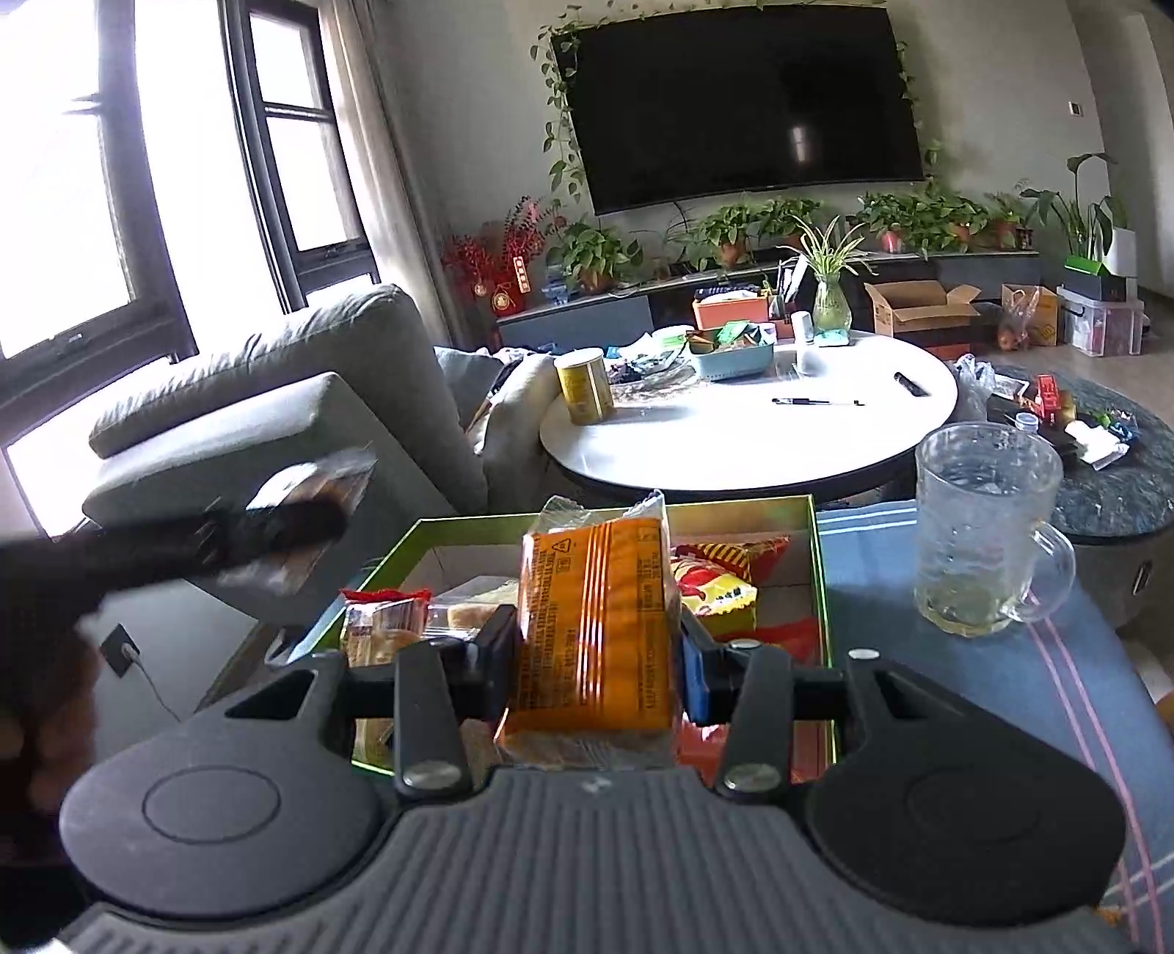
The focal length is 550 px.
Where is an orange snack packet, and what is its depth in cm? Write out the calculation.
Location: (595, 624)
Endpoints: (518, 615), (669, 613)
Apparent span = √((669 - 518)² + (615 - 613)²) = 151 px
Real span ≈ 3.3 cm
Depth = focal length × real span / apparent span = 550 × 3.3 / 151 = 12.0 cm
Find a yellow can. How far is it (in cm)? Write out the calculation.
Location: (585, 384)
Endpoints: (563, 392), (608, 381)
Apparent span = √((608 - 563)² + (392 - 381)²) = 46 px
Real span ≈ 7.5 cm
Depth = focal length × real span / apparent span = 550 × 7.5 / 46 = 89.7 cm
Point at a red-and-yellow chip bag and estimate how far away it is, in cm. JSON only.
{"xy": [717, 580], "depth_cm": 20.9}
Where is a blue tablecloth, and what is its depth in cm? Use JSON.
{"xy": [990, 683], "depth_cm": 20.2}
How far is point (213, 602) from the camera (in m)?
1.003
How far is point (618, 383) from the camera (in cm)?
94.7
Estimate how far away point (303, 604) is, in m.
0.725
